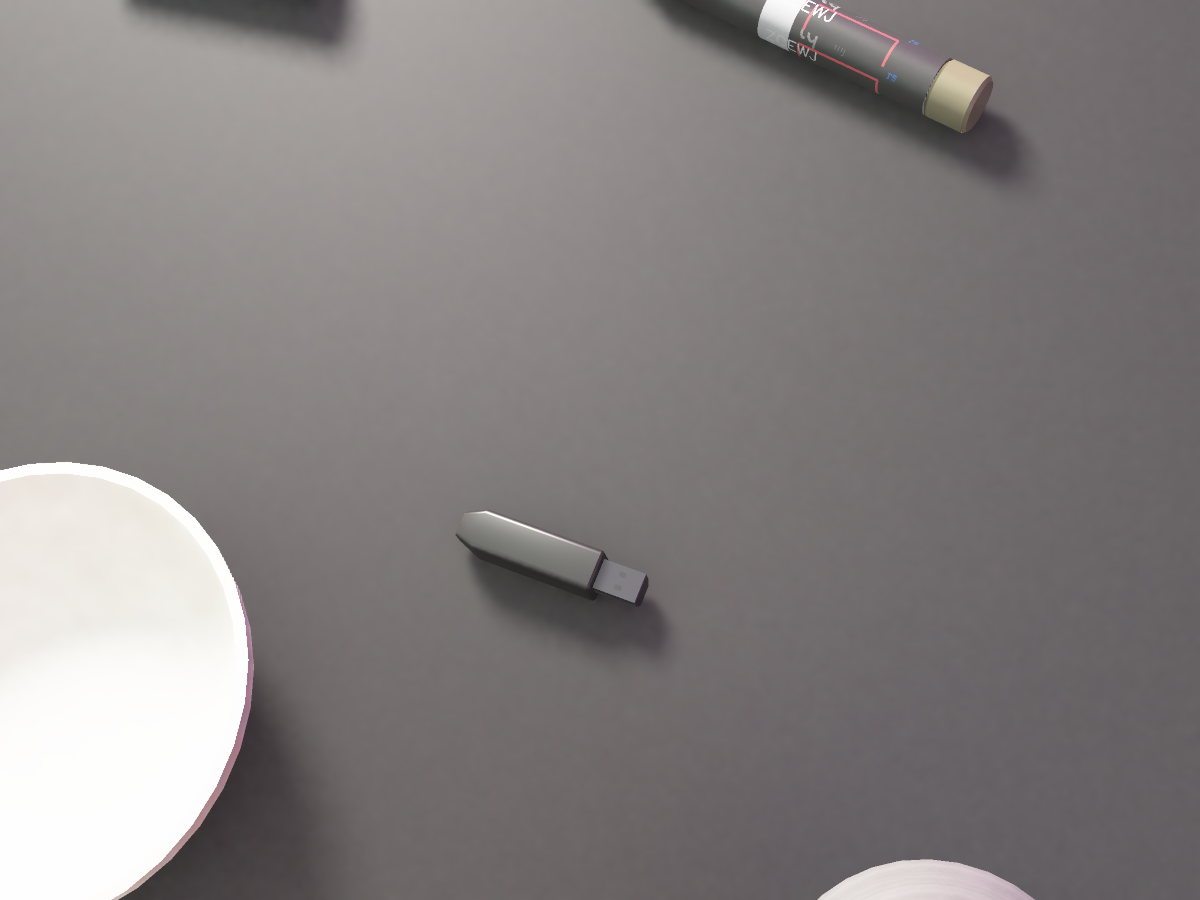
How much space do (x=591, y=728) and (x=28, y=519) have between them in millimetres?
159

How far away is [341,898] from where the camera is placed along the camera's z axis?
0.378 meters

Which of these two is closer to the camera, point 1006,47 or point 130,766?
point 130,766

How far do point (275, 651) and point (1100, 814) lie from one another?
0.210m

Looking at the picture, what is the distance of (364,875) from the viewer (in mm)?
379

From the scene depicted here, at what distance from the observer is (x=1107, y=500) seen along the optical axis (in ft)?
1.259

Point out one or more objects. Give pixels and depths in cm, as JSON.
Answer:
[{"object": "plug", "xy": [549, 558], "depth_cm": 38.8}]

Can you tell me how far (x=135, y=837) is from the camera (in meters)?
0.382

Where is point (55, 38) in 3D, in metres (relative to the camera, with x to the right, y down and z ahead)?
(-0.173, -0.131, 0.485)

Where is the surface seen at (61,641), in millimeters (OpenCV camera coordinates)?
(-144, 51, 409)

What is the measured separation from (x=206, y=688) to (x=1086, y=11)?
306mm

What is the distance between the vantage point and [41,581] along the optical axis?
41.2 cm

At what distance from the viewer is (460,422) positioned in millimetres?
418

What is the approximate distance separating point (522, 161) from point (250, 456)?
0.378 ft

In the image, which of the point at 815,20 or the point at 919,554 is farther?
the point at 815,20

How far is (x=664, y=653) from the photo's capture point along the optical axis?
38.7 centimetres

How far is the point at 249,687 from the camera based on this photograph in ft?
1.204
